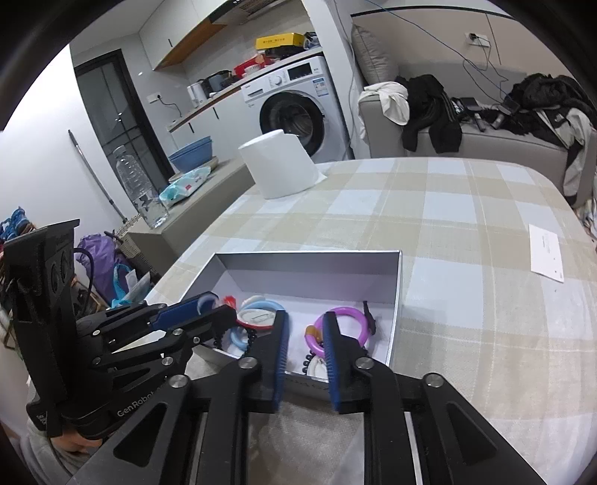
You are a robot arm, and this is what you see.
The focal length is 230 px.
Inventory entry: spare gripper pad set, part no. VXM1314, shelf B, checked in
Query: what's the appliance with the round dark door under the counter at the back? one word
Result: Washer
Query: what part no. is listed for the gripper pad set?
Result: VXM1314
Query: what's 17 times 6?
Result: 102
Query: Say the depth of the grey open box at (309, 258). Use cm. Number only.
Result: 18.5
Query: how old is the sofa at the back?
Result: Can't tell from a photo.
Query: Checking: how far is pixel (109, 285) from the grey open box at (309, 258)? Use cm. Number only.
Result: 127.0
Query: Where along the depth axis is the white paper roll at (281, 168), counting from the camera? Use cm. Number only.
Result: 40.6
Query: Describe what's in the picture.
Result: A gripper reaches toward an open box of colorful bands on a checked tablecloth, with a paper roll on the table and a kitchen area and a sofa behind.
